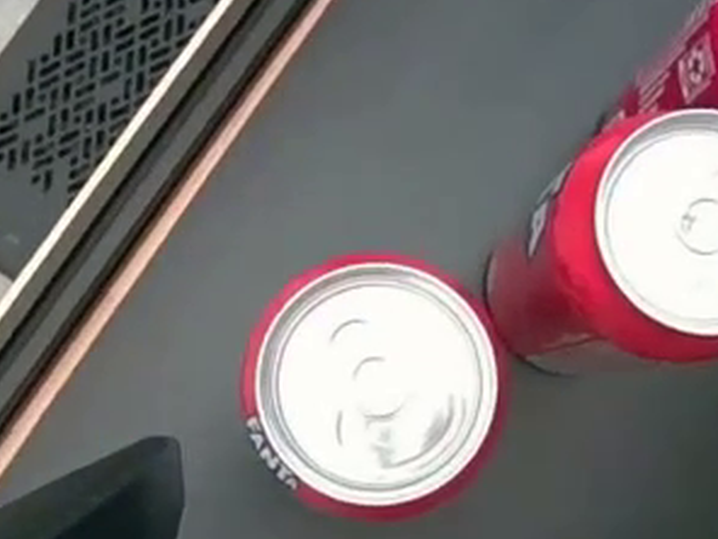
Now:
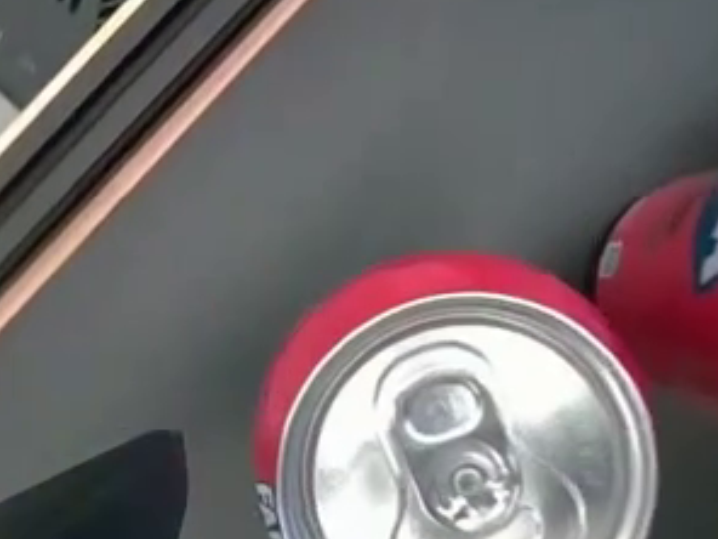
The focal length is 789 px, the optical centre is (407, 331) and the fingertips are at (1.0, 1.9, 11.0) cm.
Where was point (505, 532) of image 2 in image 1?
[408, 414]
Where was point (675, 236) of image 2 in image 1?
[518, 236]
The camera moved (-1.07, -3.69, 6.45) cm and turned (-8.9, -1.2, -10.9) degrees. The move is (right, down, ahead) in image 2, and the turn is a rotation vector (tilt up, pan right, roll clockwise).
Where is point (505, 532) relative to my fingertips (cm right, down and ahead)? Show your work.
In image 1: (408, 414)
Lens distortion: small
Without the rotation = (408, 414) rotated by (8.9, 1.2, 10.9) degrees = (420, 292)
Shift in y = 292 - 532 = -240 px
Pixels from centre = 292 - 331 = -39 px
Depth = (focal length · move down - pixels from centre · move ahead) / shift = (789 · (-3.69) - (-39) · 6.45) / (-240) = (-2911.41 - (-251.55)) / (-240) = -2659.86 / (-240) = 11.1 cm
Right of the camera = (x - centre x) · depth / focal length = (505 - 407) · 11.1 / 789 = 1.4 cm
Down from the camera = (y - centre y) · depth / focal length = (532 - 331) · 11.1 / 789 = 2.8 cm
Offset = (right, down, depth) - fingertips = (1.4, 2.8, 11.1) - (1.0, 1.9, 11.0) = (0.4, 0.9, 0.1) cm
Would the fingertips close on that exact spot? yes
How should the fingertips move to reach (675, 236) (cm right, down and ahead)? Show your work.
In image 1: (518, 236)
Lens distortion: small
Without the rotation = (518, 236) rotated by (8.9, 1.2, 10.9) degrees = (567, 134)
Shift in x = 567 - 675 = -108 px
Pixels from centre = 567 - 407 = 160 px
Depth = (focal length · move right - pixels from centre · move ahead) / shift = (789 · (-1.07) - 160 · 6.45) / (-108) = (-844.23 - 1032) / (-108) = -1876.23 / (-108) = 17.4 cm
Right of the camera = (x - centre x) · depth / focal length = (675 - 407) · 17.4 / 789 = 5.9 cm
Down from the camera = (y - centre y) · depth / focal length = (236 - 331) · 17.4 / 789 = -2.1 cm
Offset = (right, down, depth) - fingertips = (5.9, -2.1, 17.4) - (1.0, 1.9, 11.0) = (4.9, -4.0, 6.4) cm
Would the fingertips close on that exact spot? no
